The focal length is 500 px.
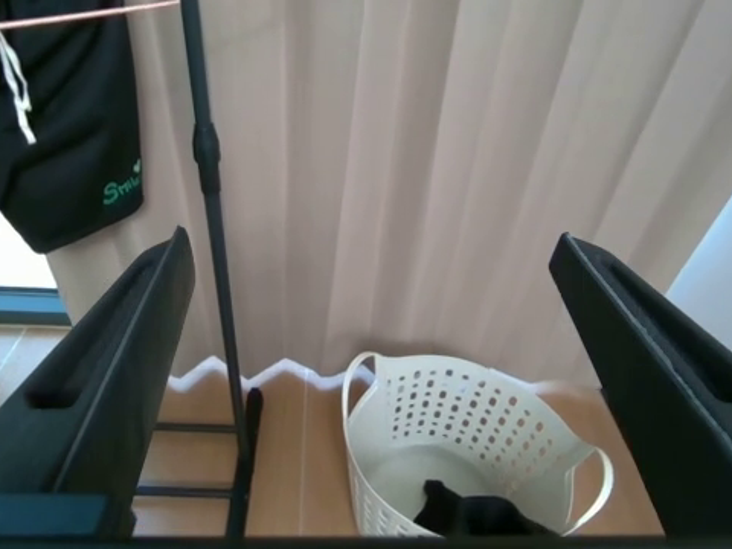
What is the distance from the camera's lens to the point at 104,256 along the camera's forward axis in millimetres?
1074

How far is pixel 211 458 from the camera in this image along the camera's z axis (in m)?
1.168

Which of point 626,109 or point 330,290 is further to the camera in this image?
point 330,290

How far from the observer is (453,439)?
1.196 meters

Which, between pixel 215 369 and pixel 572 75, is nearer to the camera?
pixel 572 75

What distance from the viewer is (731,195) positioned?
1.020m

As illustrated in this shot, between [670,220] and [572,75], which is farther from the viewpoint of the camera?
[670,220]

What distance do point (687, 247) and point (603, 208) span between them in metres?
0.238

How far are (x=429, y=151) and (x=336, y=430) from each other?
751mm

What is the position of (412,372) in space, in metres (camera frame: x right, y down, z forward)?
(0.098, 0.213, 1.067)

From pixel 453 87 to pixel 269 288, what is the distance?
0.619 meters

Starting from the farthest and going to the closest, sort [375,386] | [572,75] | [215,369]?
[215,369] > [375,386] > [572,75]

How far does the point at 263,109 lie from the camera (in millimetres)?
880

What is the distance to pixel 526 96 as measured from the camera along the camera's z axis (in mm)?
868

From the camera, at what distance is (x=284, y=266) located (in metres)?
1.158

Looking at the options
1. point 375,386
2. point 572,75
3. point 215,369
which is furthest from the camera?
point 215,369

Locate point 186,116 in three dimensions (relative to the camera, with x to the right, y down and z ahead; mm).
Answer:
(-328, -289, 876)

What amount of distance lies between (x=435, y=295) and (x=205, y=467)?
0.686m

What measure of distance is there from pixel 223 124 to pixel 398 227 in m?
0.409

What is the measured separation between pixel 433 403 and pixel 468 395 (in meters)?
0.084

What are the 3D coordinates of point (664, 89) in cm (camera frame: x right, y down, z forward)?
(51.7, -32.2, 87.5)

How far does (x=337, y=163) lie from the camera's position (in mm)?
922

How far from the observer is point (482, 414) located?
1.119 meters
